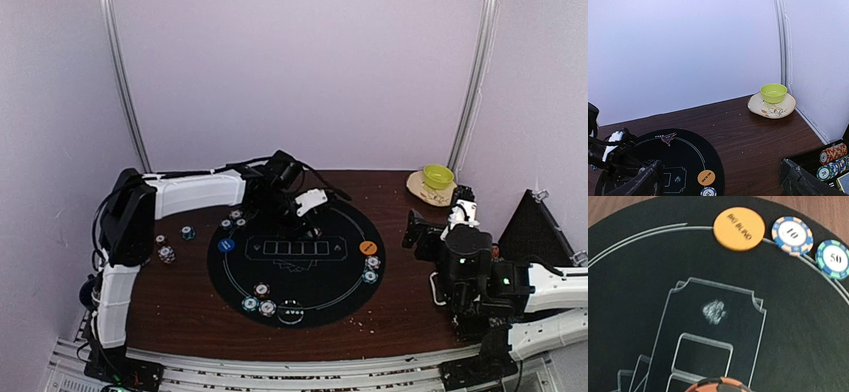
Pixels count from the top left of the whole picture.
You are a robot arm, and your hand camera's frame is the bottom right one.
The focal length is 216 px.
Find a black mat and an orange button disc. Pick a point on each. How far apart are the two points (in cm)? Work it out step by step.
Black mat: pixel (827, 359), depth ≈ 17.0 cm
Orange button disc: pixel (738, 228), depth ≈ 19.8 cm
Difference in the image plane ≈ 14.3 cm
Depth difference = 19.8 - 17.0 = 2.8 cm
Straight-line distance = √(difference in the image plane² + depth difference²) = √(14.3² + 2.8²) = 14.6 cm
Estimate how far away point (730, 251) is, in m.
0.20
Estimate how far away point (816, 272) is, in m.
0.19
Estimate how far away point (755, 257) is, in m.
0.19
